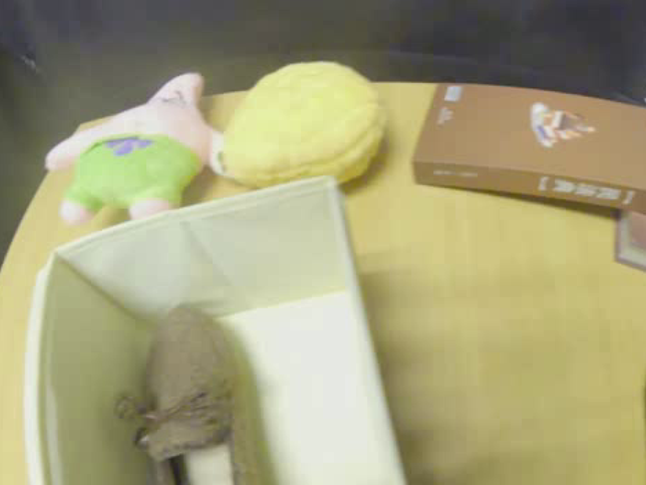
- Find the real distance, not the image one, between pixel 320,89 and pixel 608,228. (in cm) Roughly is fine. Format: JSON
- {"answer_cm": 34}
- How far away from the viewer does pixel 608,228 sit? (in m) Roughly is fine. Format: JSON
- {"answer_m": 0.42}
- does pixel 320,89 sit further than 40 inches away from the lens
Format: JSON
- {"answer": false}
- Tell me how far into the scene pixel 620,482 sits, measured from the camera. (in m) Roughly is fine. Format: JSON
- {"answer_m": 0.26}
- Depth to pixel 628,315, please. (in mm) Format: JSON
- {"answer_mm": 356}
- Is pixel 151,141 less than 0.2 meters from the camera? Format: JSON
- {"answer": false}
